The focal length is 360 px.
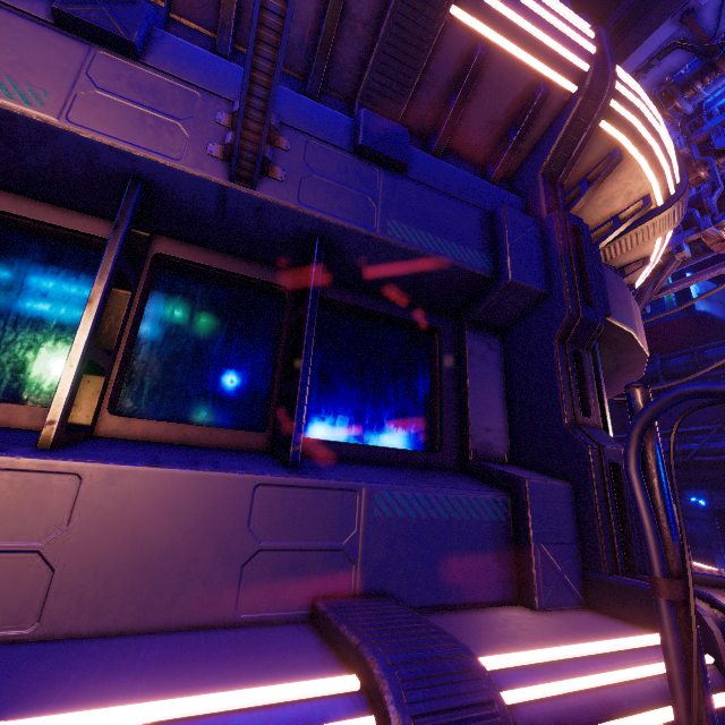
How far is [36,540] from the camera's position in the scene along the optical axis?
57.1 inches

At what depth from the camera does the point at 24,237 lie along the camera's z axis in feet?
7.68

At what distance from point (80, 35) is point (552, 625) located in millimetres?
4230

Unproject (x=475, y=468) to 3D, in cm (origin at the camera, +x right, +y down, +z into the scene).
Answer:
(88, 83, 284)

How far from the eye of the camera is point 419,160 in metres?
3.02

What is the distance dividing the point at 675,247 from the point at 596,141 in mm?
6198

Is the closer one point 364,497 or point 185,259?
point 364,497

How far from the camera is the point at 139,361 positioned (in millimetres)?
2412

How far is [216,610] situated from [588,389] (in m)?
2.86

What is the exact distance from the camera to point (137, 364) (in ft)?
7.88

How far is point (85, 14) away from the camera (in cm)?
205

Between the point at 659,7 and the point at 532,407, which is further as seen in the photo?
the point at 659,7

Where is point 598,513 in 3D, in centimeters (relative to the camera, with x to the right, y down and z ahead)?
(152, 97, 234)

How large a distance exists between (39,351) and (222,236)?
1.33 metres

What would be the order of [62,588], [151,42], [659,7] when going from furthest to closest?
[659,7], [151,42], [62,588]

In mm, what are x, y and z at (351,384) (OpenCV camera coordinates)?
(-89, 183, 2996)

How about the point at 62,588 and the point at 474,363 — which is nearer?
the point at 62,588

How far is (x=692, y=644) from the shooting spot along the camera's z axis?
1238mm

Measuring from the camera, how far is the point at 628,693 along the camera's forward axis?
144cm

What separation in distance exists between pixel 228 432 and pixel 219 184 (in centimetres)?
156

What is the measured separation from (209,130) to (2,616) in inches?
103

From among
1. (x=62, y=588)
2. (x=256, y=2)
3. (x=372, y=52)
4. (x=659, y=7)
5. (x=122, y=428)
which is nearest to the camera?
(x=62, y=588)

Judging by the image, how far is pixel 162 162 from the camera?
212cm
